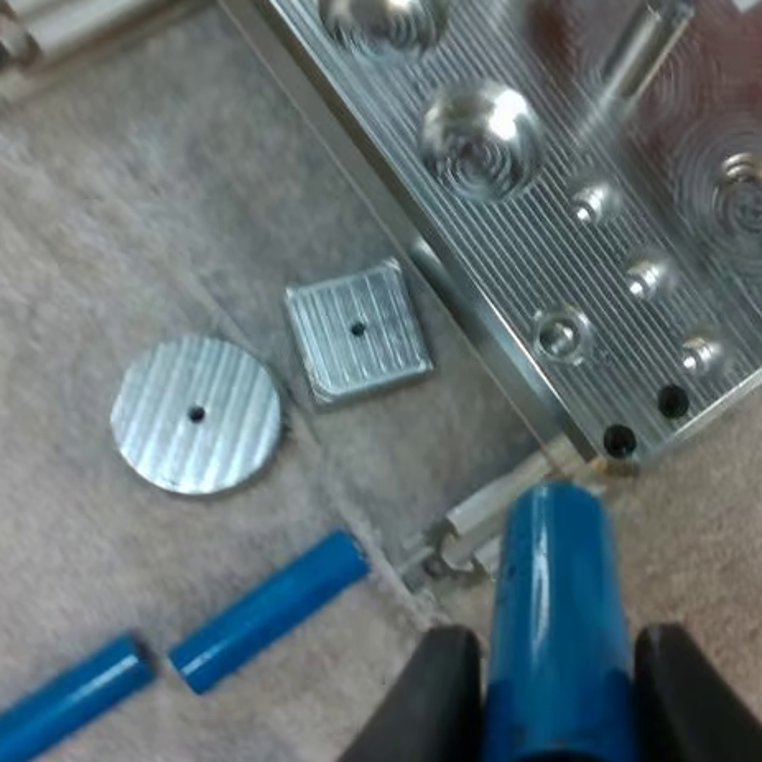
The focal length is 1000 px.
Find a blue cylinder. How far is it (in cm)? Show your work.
Position in the image: (116, 670)
Endpoints: (34, 691), (64, 736)
Size in pixels = √((64 - 34)² + (736 - 691)²) = 54 px
Physical size ≈ 1.6 cm
Depth = focal length × physical size / size in pixels = 1000 × 1.6 / 54 = 29.6 cm
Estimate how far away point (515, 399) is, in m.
0.33
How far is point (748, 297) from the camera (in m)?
0.32
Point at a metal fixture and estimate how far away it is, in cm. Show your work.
Position in the image: (356, 329)
Endpoints: (300, 350), (413, 315)
Size in pixels = √((413 - 300)² + (350 - 315)²) = 118 px
Physical size ≈ 3.8 cm
Depth = focal length × physical size / size in pixels = 1000 × 3.8 / 118 = 32.2 cm
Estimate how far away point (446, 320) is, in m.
0.36
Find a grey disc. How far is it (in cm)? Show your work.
Position in the image: (196, 420)
Endpoints: (112, 416), (280, 416)
Size in pixels = 280 - 112 = 168 px
Physical size ≈ 4.9 cm
Depth = focal length × physical size / size in pixels = 1000 × 4.9 / 168 = 29.2 cm
